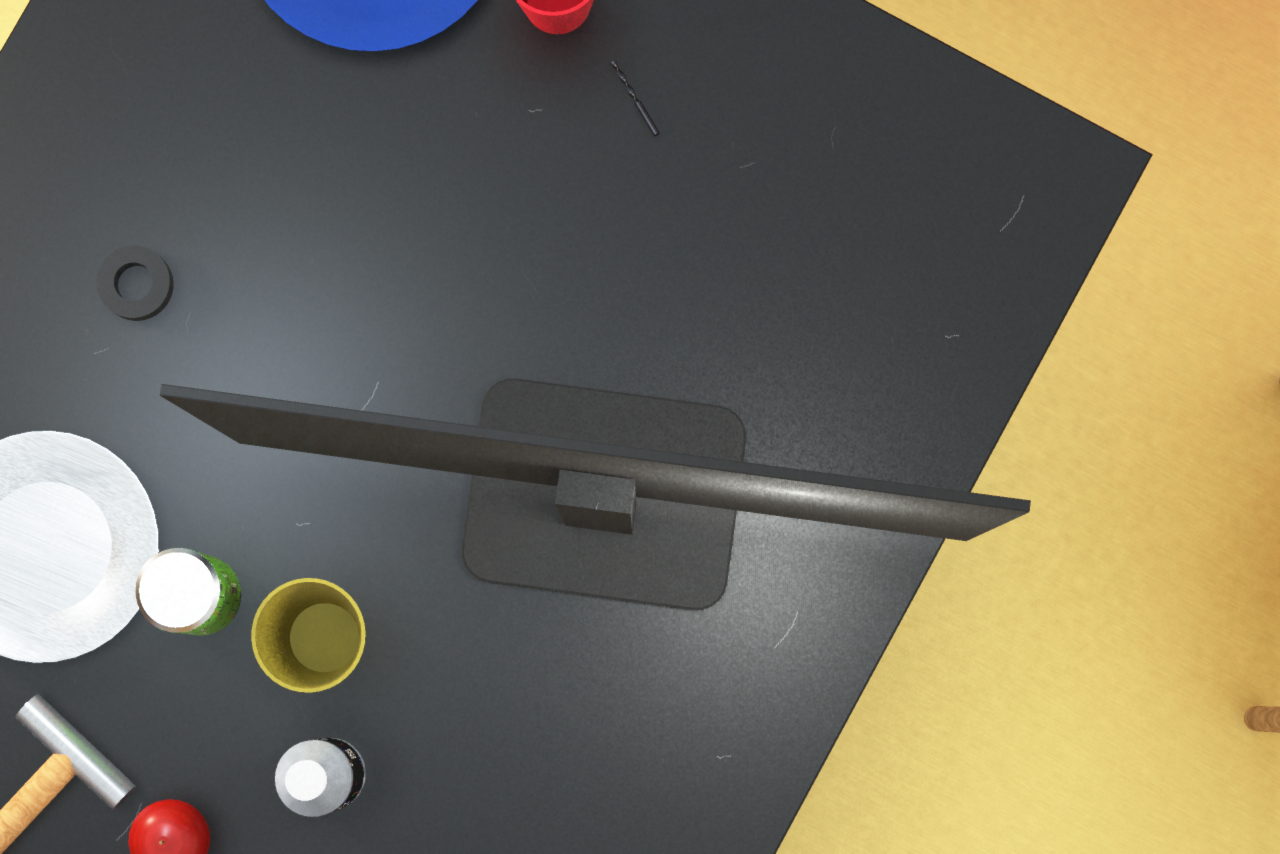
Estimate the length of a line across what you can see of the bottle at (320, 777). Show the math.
Physical span ≈ 5.8 cm
Endpoints: (311, 740), (329, 812)
Span in the image = √((329 - 311)² + (812 - 740)²) = 74 px
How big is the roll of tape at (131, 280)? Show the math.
Physical span ≈ 6.3 cm
Endpoints: (107, 256), (161, 309)
Span in the image = √((161 - 107)² + (309 - 256)²) = 76 px
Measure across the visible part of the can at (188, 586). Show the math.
Physical span ≈ 6.4 cm
Endpoints: (182, 633), (194, 551)
Span in the image = √((194 - 182)² + (633 - 551)²) = 83 px
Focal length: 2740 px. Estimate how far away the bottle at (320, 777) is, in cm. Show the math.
Distance = focal length · physical span / span in the image = 2740 · 5.8 / 74 = 214.8 cm
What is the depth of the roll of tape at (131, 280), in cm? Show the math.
Distance = focal length · physical span / span in the image = 2740 · 6.3 / 76 = 227.1 cm
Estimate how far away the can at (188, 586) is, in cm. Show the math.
Distance = focal length · physical span / span in the image = 2740 · 6.4 / 83 = 211.3 cm
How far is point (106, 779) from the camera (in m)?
2.21
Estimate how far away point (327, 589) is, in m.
2.17
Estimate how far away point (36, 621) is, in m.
2.24
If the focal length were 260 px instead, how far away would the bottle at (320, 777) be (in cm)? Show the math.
Distance = focal length · physical span / span in the image = 260 · 5.8 / 74 = 20.4 cm
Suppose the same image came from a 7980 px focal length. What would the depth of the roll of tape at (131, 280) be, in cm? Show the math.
Distance = focal length · physical span / span in the image = 7980 · 6.3 / 76 = 661.5 cm
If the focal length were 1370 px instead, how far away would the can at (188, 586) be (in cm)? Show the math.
Distance = focal length · physical span / span in the image = 1370 · 6.4 / 83 = 105.6 cm
